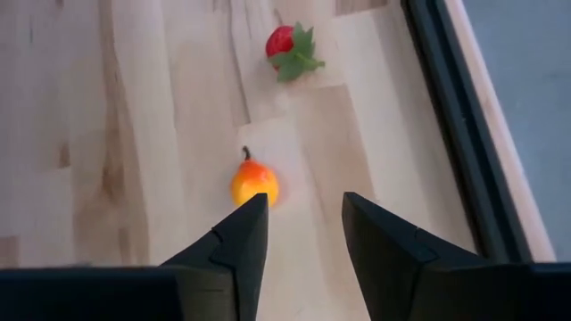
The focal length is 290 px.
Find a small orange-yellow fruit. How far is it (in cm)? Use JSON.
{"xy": [254, 182], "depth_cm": 18.0}
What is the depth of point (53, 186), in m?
0.22
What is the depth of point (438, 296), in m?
0.05
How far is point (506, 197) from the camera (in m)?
0.17
